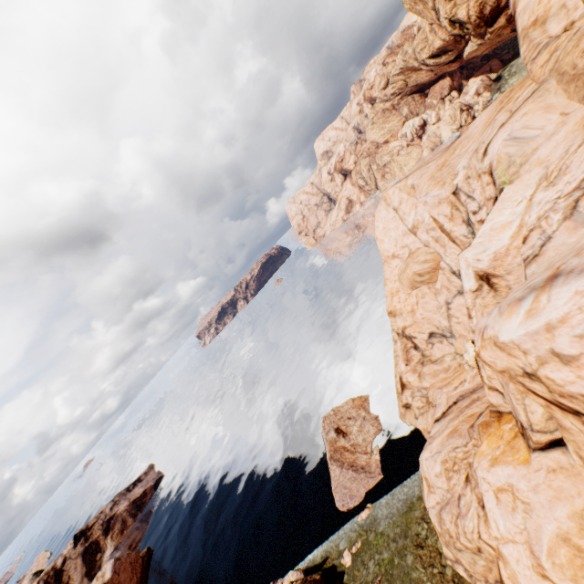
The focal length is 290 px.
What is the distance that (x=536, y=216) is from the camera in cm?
1216

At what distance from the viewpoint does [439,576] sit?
19016 mm

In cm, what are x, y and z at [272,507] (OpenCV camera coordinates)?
(-269, 2961, 4006)

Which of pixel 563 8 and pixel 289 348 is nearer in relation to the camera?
pixel 563 8

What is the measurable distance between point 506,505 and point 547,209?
13.3 m

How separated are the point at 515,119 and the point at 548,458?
52.5ft

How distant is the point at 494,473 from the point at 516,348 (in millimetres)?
11125

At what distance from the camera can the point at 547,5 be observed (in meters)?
15.7

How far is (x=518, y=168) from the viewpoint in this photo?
1444 centimetres

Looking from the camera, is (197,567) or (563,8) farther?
(197,567)

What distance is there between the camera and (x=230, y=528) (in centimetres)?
4384

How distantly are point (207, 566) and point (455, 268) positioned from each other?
2033 inches

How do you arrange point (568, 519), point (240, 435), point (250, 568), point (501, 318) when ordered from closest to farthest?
1. point (501, 318)
2. point (568, 519)
3. point (250, 568)
4. point (240, 435)

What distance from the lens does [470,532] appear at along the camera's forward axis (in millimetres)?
15477

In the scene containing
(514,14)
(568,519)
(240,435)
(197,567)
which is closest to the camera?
(568,519)

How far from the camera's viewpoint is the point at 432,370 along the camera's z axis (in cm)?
3133

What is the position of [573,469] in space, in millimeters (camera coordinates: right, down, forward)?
(11026, 6952, 11438)

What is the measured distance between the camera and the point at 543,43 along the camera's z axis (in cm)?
1520

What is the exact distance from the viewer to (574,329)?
6004mm

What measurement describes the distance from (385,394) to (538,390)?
3340cm

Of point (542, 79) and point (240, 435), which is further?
point (240, 435)

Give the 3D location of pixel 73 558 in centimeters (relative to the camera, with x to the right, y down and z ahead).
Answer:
(-5333, 6513, 7125)

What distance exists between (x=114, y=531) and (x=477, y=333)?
335ft
